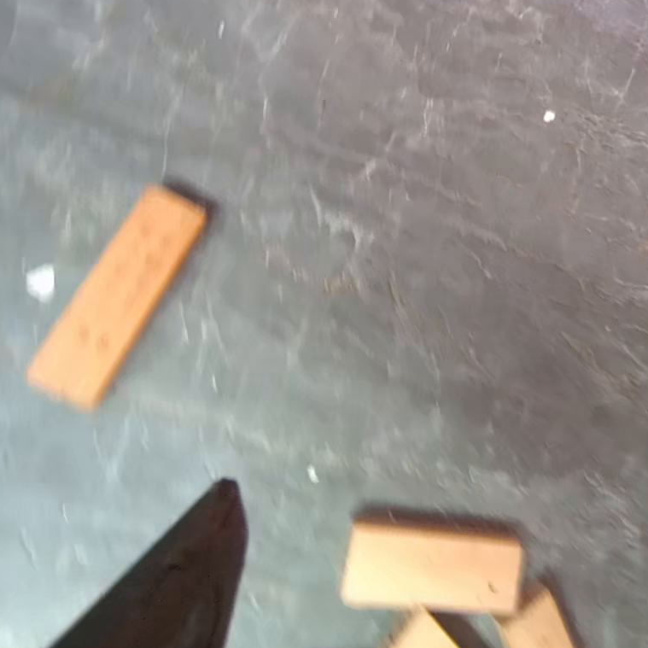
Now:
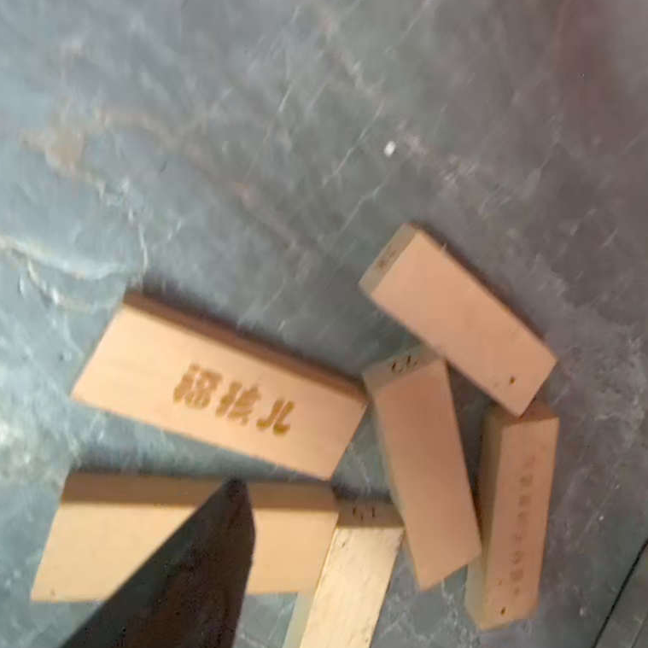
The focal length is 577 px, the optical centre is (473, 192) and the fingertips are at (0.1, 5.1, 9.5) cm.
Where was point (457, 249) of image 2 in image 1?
[401, 510]
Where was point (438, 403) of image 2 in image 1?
[438, 645]
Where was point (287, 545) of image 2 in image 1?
out of view
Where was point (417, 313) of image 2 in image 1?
[385, 588]
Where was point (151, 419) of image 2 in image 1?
out of view
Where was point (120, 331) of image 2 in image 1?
out of view
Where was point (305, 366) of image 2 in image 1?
out of view
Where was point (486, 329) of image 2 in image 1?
[447, 564]
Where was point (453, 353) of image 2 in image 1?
[430, 599]
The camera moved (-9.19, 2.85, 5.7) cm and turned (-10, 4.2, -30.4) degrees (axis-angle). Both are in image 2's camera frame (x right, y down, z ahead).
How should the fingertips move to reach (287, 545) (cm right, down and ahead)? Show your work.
Match in image 1: out of view, so can't triangulate
Depth by eye ≈ 17.3 cm
Right of the camera ≈ -5.6 cm
Down from the camera ≈ 9.9 cm
From the fingertips = (right, down, depth) - fingertips = (-5.6, 9.9, 17.3) - (0.1, 5.1, 9.5) = (-5.7, 4.8, 7.8) cm
Would closing now pinch that exact spot? no
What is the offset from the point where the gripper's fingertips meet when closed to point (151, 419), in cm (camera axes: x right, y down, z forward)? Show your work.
Match in image 1: out of view, so can't triangulate
Depth by eye ≈ 15.1 cm
Right of the camera ≈ -8.4 cm
Down from the camera ≈ 5.6 cm
From the fingertips = (right, down, depth) - fingertips = (-8.4, 5.6, 15.1) - (0.1, 5.1, 9.5) = (-8.5, 0.5, 5.6) cm
Would closing now pinch that exact spot? no
